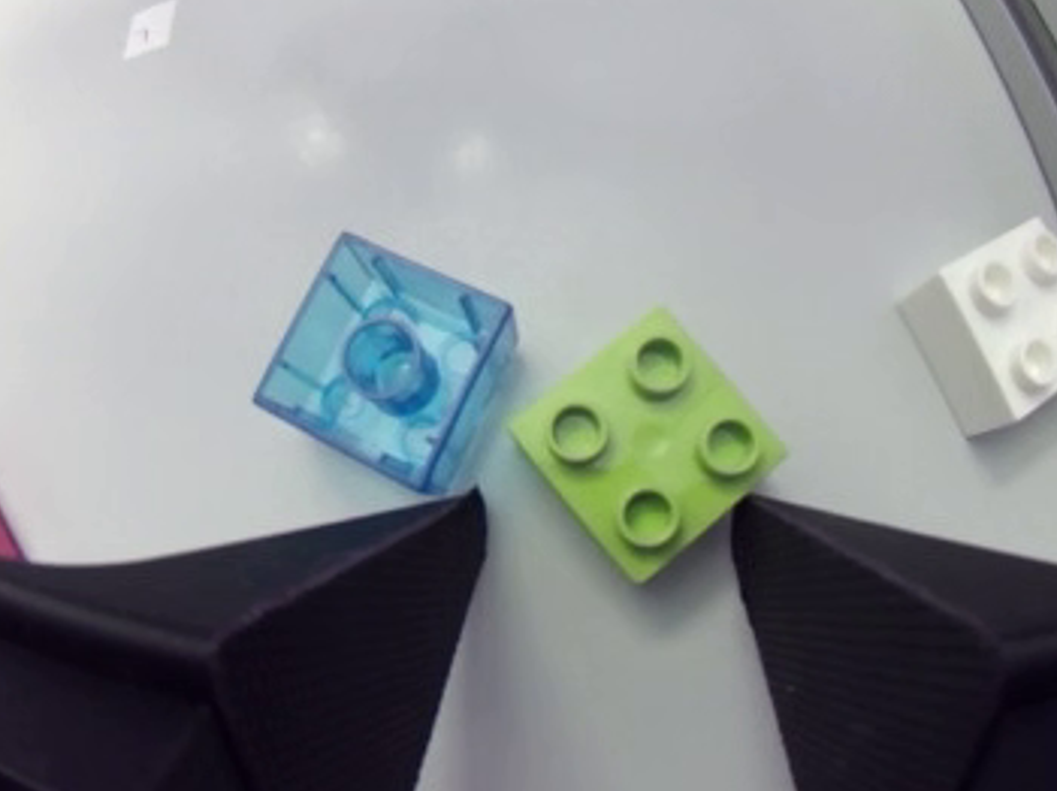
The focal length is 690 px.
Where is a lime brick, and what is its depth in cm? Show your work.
Position in the image: (650, 445)
Edges: (583, 365), (713, 524)
Apparent span = √((713 - 583)² + (524 - 365)²) = 205 px
Real span ≈ 3.1 cm
Depth = focal length · real span / apparent span = 690 · 3.1 / 205 = 10.4 cm
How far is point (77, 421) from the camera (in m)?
0.114
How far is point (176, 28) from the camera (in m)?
0.144
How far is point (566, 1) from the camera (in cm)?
14.9
